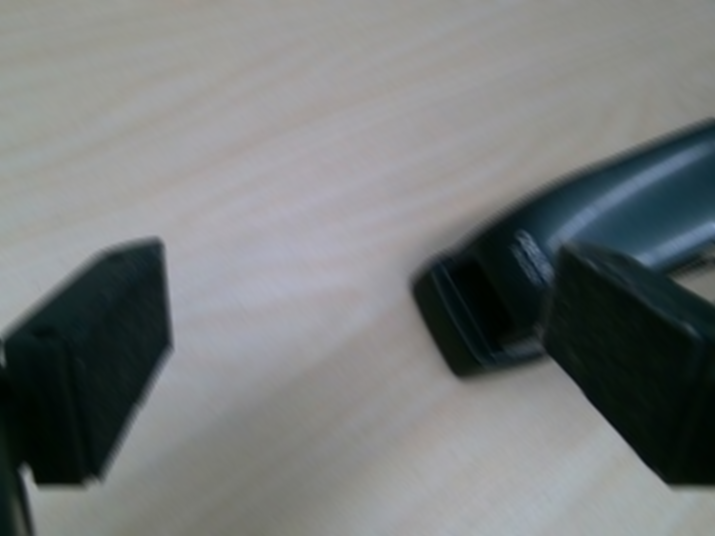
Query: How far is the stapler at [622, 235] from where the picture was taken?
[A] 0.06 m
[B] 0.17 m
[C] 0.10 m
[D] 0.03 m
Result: B
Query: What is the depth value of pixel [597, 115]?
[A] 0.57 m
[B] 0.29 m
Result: B
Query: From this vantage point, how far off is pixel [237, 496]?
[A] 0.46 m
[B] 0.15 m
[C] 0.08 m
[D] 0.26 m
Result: B
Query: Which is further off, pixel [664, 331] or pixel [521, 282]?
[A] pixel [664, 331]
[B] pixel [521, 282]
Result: B
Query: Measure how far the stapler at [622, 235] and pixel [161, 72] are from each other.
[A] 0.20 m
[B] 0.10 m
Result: A
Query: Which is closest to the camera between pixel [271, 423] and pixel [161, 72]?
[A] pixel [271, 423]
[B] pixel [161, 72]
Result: A
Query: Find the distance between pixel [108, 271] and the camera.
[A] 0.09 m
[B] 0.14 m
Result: A
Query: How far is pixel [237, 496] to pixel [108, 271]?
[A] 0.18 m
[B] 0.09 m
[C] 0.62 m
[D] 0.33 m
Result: B
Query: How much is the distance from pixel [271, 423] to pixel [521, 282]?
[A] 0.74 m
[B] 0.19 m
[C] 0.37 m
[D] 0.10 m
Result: D
